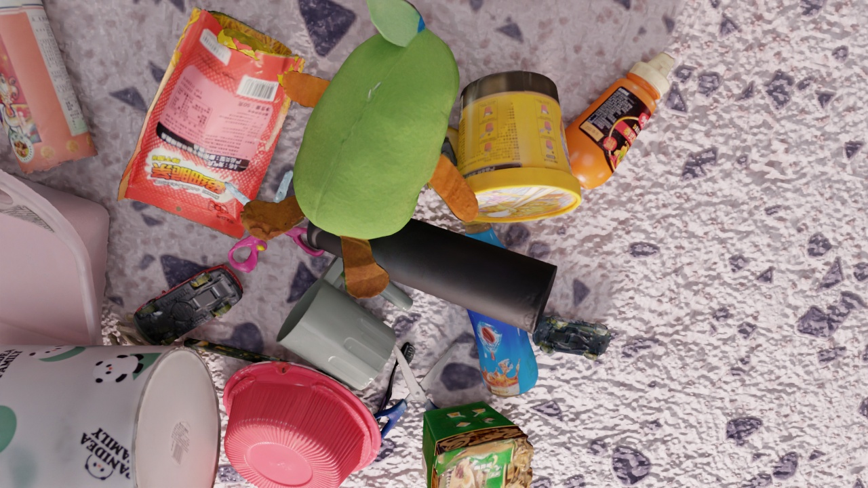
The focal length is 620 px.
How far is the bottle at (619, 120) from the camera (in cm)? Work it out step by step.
Edge pixels: (666, 53), (577, 180)
Actual size ≈ 15.3 cm
Size in the image = √((666 − 577)² + (180 − 53)²) = 155 px
Distance from the camera = focal length × actual size ÷ size in the image = 620 × 15.3 ÷ 155 = 61.2 cm
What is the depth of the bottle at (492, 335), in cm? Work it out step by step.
Edge pixels: (473, 224), (515, 395)
Actual size ≈ 19.1 cm
Size in the image = √((515 − 473)² + (395 − 224)²) = 176 px
Distance from the camera = focal length × actual size ÷ size in the image = 620 × 19.1 ÷ 176 = 67.3 cm
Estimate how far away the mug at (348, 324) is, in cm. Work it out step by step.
Edge pixels: (392, 283), (338, 379)
Actual size ≈ 11.9 cm
Size in the image = √((392 − 338)² + (379 − 283)²) = 110 px
Distance from the camera = focal length × actual size ÷ size in the image = 620 × 11.9 ÷ 110 = 67.1 cm
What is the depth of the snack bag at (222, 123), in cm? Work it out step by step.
Edge pixels: (249, 26), (178, 215)
Actual size ≈ 19.7 cm
Size in the image = √((249 − 178)² + (215 − 26)²) = 202 px
Distance from the camera = focal length × actual size ÷ size in the image = 620 × 19.7 ÷ 202 = 60.5 cm
